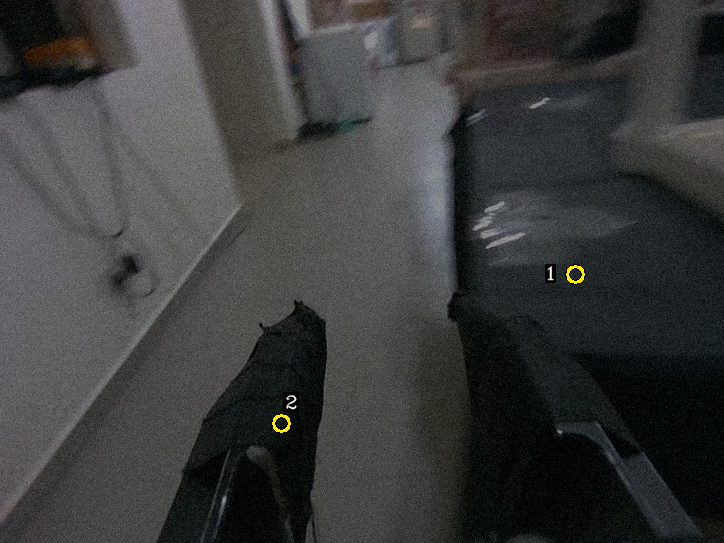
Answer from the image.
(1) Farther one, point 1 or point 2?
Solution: Point 1
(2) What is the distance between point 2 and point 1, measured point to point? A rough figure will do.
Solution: 29 cm
